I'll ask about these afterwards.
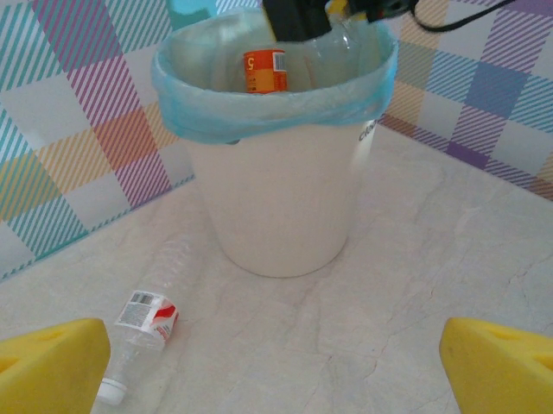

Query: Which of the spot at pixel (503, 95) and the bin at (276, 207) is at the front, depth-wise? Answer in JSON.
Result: {"result": "bin at (276, 207)"}
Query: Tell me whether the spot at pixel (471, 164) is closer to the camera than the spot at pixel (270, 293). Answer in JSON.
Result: {"result": false}
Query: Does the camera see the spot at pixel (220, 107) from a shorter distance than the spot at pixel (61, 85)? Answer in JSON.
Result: {"result": true}
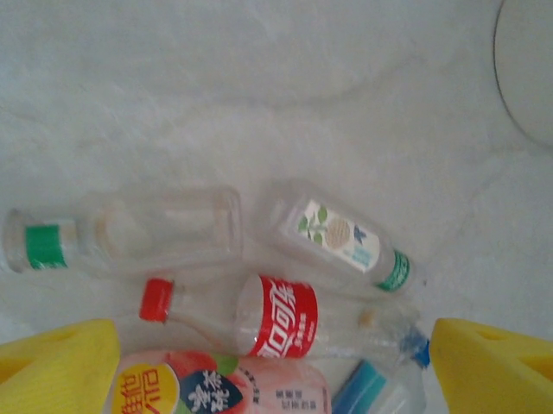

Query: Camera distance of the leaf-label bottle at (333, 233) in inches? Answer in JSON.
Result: {"result_in": 10}
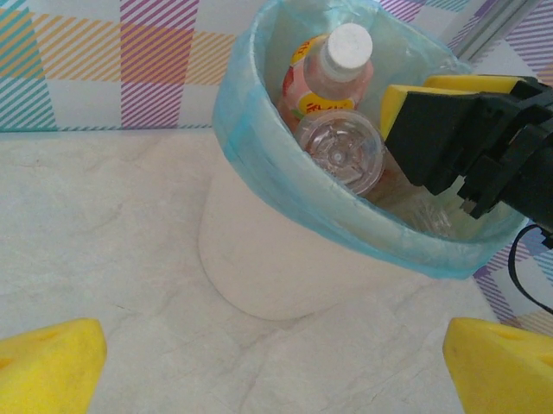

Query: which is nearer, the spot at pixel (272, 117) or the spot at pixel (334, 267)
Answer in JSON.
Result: {"result": "spot at pixel (272, 117)"}
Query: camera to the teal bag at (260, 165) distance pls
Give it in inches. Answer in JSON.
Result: {"result_in": 9}
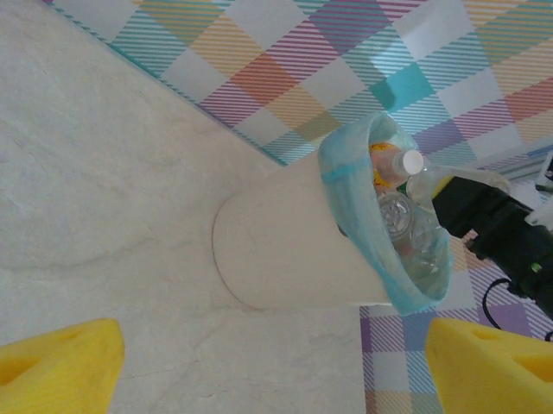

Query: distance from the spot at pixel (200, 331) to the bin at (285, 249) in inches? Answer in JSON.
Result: {"result_in": 7}
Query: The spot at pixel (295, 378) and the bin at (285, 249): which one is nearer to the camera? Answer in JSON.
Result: {"result": "bin at (285, 249)"}
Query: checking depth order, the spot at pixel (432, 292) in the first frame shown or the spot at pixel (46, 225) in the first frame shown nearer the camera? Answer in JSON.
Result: {"result": "spot at pixel (432, 292) in the first frame shown"}
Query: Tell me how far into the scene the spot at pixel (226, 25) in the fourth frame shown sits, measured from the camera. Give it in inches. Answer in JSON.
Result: {"result_in": 20}
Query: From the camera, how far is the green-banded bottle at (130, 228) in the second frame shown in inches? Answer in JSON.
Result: {"result_in": 10}
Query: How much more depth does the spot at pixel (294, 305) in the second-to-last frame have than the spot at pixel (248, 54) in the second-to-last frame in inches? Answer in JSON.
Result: {"result_in": 6}
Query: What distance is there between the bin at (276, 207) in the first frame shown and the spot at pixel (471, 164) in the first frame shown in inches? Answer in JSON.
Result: {"result_in": 22}
